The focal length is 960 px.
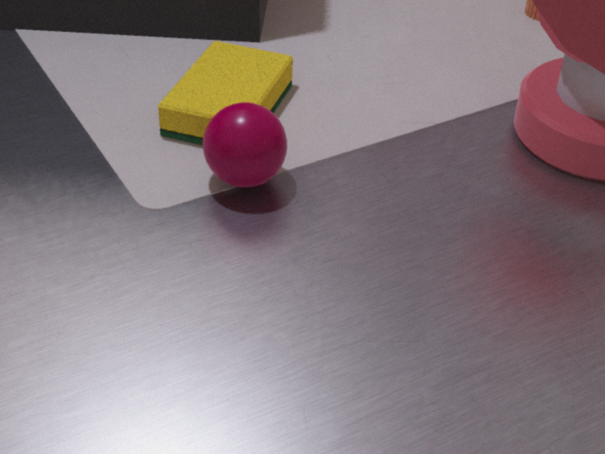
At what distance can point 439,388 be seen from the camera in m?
0.52

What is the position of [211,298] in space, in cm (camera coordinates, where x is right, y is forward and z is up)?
(-5.4, 56.8, -4.2)

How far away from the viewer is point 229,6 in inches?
31.12

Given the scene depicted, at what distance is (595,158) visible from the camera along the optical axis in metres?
0.66

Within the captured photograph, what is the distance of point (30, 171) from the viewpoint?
660mm

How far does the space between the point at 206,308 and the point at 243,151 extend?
0.365 feet

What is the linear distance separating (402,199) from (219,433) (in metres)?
0.23

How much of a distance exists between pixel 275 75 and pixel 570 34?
43.3 cm

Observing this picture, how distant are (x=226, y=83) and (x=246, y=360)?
9.88 inches

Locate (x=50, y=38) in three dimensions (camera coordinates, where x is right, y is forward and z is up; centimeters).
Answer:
(-21.2, 80.4, 15.8)

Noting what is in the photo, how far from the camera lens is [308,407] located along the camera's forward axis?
19.91 inches

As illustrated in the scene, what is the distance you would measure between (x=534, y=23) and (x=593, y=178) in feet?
0.76

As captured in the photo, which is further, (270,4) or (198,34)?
(270,4)

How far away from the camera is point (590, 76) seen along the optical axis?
655 mm

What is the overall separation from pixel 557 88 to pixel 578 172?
68mm

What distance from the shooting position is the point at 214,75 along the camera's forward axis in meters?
0.71

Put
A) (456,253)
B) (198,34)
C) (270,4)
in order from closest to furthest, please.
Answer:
1. (456,253)
2. (198,34)
3. (270,4)

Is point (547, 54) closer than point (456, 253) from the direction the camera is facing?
No

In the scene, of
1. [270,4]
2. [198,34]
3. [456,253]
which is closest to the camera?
[456,253]

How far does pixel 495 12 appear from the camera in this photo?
0.87 m

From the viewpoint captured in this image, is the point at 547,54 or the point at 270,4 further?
the point at 270,4

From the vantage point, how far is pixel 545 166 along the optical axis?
68.4cm

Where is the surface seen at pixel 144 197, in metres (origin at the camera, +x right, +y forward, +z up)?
(-0.106, 0.640, 0.020)
